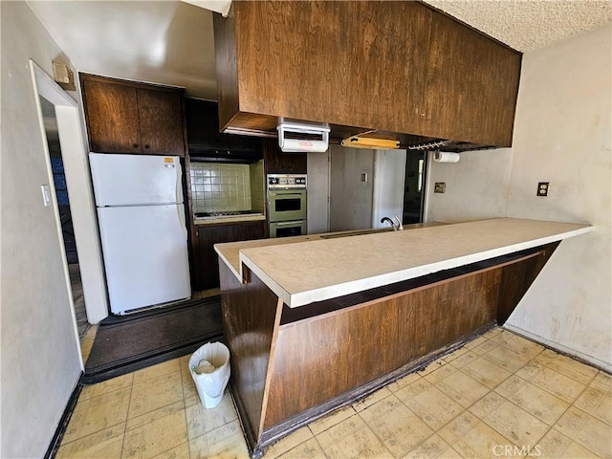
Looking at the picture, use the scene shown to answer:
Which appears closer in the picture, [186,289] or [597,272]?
[597,272]

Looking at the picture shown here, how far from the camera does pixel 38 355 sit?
1272 millimetres

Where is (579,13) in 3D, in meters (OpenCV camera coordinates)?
(1.65, -1.30, 1.58)

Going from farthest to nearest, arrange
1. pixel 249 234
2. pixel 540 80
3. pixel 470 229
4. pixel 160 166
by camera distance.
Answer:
pixel 249 234
pixel 160 166
pixel 540 80
pixel 470 229

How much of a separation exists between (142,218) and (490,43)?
127 inches

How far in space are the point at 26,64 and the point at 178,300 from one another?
7.28 feet

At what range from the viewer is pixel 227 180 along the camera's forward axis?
3697 mm

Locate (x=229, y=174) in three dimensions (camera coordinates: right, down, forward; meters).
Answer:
(-1.07, -0.77, 3.71)

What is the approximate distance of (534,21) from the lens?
5.41 ft

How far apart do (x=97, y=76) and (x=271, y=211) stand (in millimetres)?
2174

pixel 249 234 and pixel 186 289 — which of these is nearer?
pixel 186 289

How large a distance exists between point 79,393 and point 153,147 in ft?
7.07

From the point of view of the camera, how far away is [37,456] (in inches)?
46.9

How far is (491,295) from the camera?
2.31 metres

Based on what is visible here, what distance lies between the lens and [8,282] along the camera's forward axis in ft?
3.54

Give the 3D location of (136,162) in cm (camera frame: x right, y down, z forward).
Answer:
(-161, -64, 249)

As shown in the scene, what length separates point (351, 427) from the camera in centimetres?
146

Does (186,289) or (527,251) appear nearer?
(527,251)

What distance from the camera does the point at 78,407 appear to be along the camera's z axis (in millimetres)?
1579

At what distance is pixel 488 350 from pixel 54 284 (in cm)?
303

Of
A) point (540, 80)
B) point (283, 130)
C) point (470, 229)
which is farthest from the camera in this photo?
point (540, 80)

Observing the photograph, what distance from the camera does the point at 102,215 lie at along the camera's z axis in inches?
95.7

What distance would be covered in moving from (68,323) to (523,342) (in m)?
3.39
